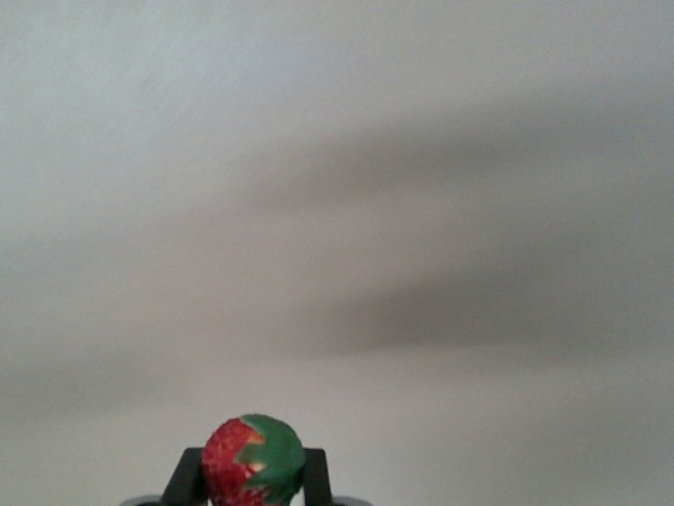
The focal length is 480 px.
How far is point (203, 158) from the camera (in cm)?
25.2
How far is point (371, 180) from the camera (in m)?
0.25
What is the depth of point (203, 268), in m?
0.28
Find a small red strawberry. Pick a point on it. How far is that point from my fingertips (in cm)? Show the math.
Where the fingertips would meet: at (256, 476), depth ≈ 16.4 cm
Small red strawberry: at (253, 458), depth ≈ 13.6 cm
Forward = object depth − fingertip depth = 13.6 − 16.4 = -2.8 cm
Right of the fingertips ≈ 0.1 cm
Down from the fingertips ≈ -1.5 cm
Straight-line distance = √(forward² + right² + down²) = √((-2.8)² + 0.1² + (-1.5)²) = 3.2 cm
